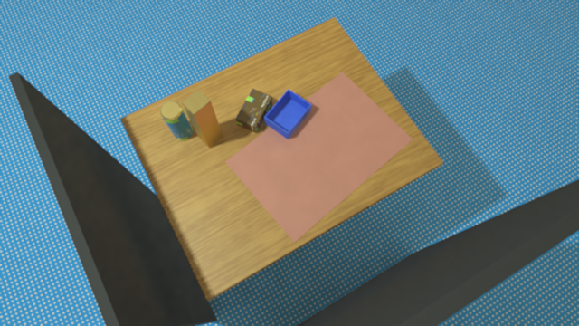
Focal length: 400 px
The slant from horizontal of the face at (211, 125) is 90°.
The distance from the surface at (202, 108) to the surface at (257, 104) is 21.4 cm.
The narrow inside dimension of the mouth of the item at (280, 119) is 7.6 cm.
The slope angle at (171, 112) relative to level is 2°.
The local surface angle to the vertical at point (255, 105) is 90°.
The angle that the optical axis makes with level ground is 70°.
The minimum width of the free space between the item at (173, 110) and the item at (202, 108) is 2.0 cm.
